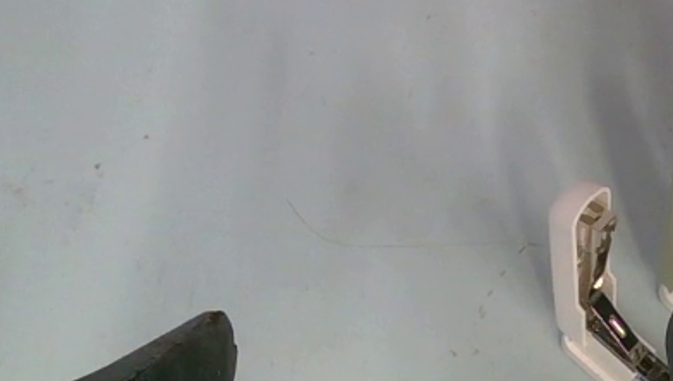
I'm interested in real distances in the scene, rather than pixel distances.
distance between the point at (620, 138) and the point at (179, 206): 28 centimeters
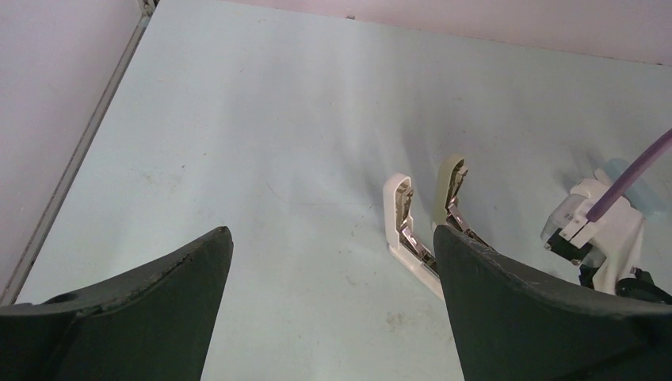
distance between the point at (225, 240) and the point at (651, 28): 91 centimeters
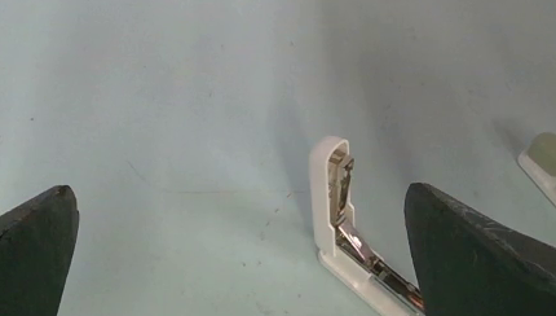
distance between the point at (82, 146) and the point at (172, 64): 13 centimeters
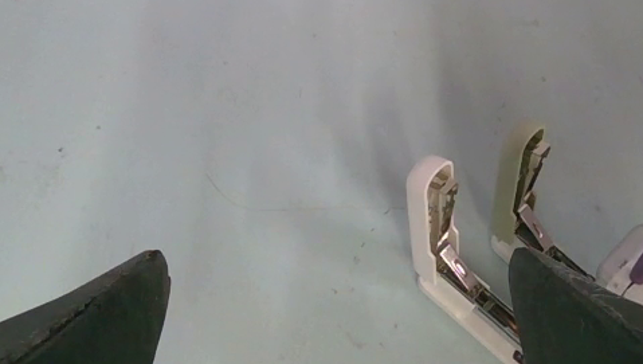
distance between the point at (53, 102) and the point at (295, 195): 20 centimeters
